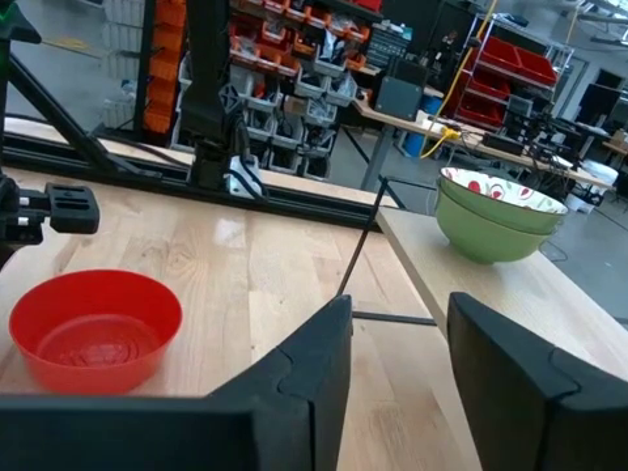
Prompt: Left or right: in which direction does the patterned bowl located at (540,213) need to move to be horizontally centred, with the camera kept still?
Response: left

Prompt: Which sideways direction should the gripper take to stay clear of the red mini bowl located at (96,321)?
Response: right

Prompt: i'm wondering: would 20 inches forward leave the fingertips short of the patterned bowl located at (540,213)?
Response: no

